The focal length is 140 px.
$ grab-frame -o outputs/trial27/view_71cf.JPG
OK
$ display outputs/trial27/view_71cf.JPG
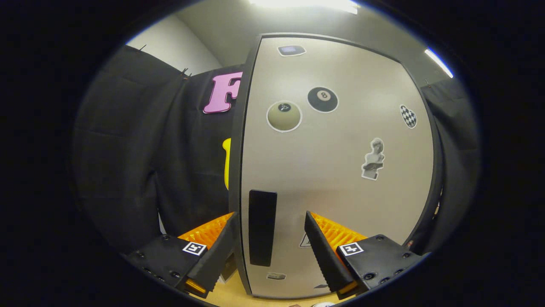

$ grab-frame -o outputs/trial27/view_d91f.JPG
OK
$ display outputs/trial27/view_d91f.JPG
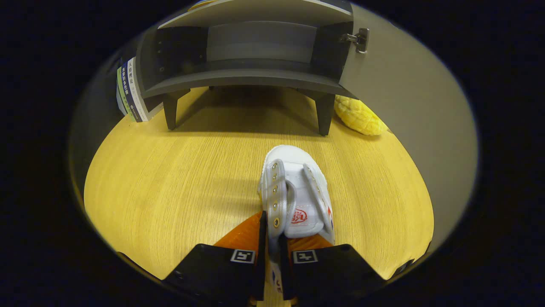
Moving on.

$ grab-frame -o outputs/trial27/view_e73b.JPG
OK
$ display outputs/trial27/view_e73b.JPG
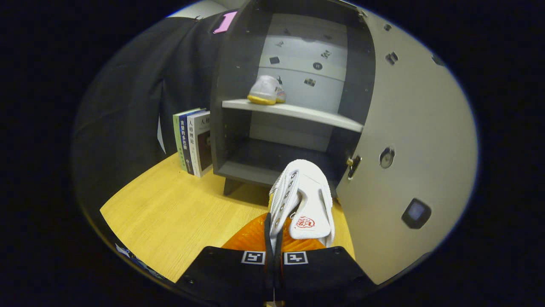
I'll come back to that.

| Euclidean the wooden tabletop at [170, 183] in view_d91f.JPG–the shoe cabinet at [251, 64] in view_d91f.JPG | 29.1 cm |
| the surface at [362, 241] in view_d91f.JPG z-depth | 13.3 cm |
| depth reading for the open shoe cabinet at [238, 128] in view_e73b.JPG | 43.3 cm |
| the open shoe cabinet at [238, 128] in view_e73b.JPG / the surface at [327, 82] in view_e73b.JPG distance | 39.0 cm |
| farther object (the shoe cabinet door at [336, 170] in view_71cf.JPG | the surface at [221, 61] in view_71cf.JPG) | the surface at [221, 61] in view_71cf.JPG |
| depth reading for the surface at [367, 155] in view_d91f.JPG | 24.1 cm |
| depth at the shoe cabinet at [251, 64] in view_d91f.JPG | 21.6 cm |
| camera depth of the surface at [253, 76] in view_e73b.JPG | 41.6 cm |
